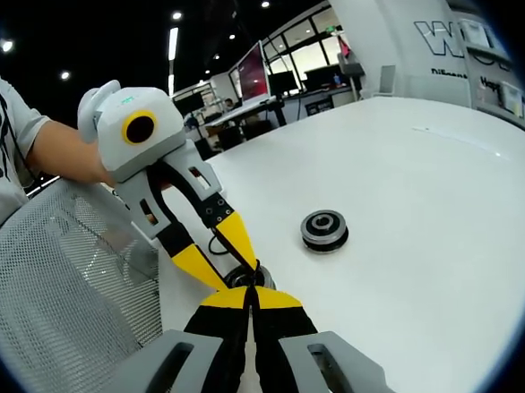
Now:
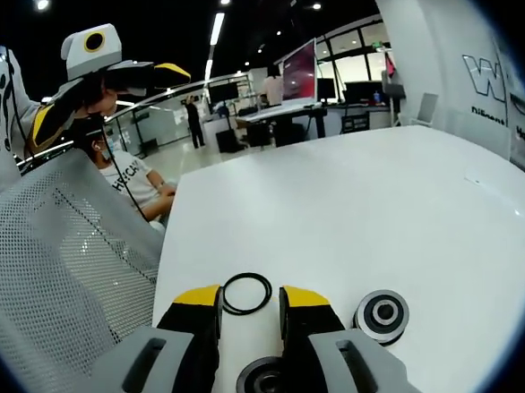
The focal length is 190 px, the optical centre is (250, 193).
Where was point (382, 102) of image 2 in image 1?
[343, 83]
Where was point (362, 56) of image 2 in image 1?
[317, 43]
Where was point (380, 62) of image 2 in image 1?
[336, 45]
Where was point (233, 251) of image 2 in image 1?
hidden
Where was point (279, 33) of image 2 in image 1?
[232, 37]
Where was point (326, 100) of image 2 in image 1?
[289, 93]
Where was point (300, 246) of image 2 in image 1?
[262, 203]
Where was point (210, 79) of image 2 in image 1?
[175, 93]
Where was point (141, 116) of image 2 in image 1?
hidden
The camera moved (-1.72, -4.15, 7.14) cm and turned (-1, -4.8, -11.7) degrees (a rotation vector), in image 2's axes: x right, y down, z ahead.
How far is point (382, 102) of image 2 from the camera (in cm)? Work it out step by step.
Same point in image 1: (343, 83)
Lens distortion: too large to triangulate
Depth: about 181.7 cm
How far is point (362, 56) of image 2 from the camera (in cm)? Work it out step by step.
Same point in image 1: (317, 43)
Lens distortion: too large to triangulate
Depth: about 239.9 cm
